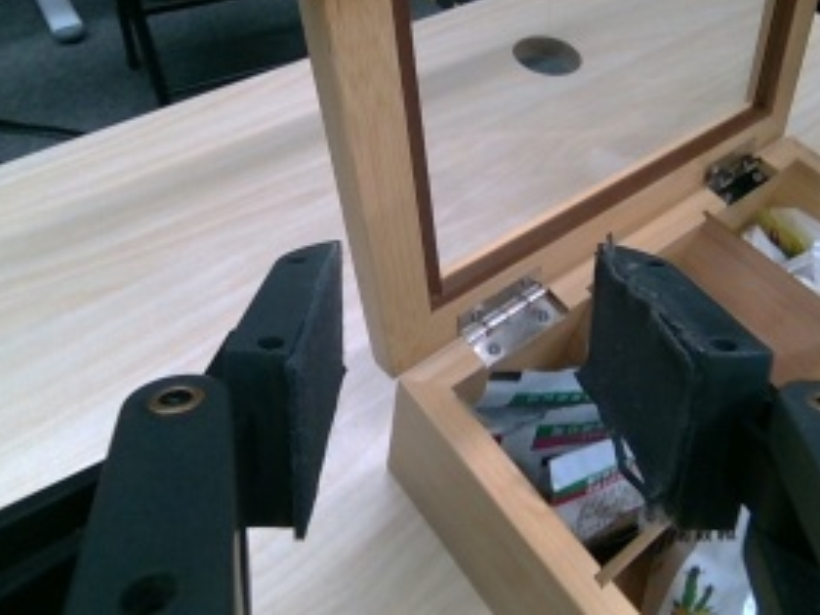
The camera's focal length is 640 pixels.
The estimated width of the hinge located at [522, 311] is 18 millimetres.
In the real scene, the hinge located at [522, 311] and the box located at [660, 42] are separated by 109 millimetres, point to point.
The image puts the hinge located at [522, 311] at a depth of 222 millimetres.
